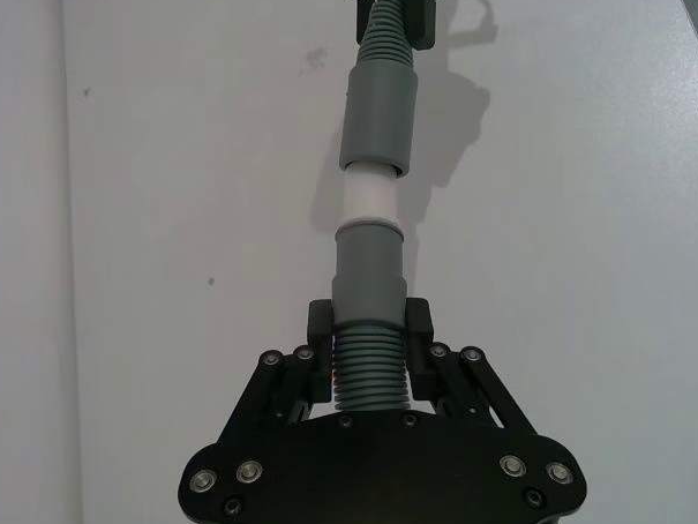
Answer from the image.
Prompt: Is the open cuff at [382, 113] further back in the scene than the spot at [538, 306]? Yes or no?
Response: no

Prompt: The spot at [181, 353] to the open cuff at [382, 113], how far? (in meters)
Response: 0.212 meters

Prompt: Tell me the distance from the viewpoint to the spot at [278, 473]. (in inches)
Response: 3.8 inches

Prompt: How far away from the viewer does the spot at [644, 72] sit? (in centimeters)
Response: 21.7 centimeters

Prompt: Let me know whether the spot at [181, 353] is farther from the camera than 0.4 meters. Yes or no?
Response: no

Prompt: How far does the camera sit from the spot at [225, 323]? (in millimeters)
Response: 291 millimeters

